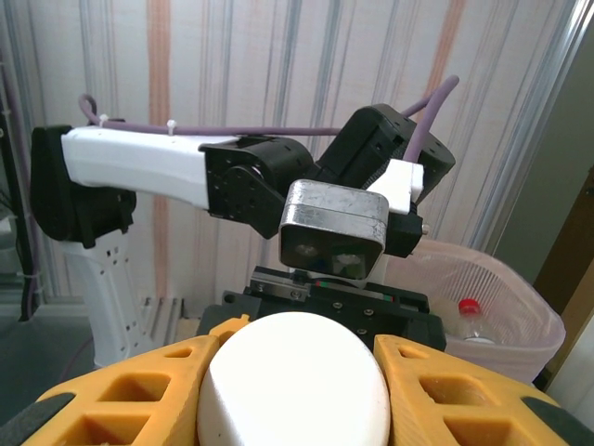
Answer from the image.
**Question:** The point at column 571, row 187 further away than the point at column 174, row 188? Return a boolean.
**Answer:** True

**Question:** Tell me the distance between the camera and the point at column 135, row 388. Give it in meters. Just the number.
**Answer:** 0.073

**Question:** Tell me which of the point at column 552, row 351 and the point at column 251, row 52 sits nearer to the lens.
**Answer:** point at column 552, row 351

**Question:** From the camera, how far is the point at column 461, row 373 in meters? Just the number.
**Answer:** 0.071

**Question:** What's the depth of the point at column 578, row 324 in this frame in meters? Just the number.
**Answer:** 0.745

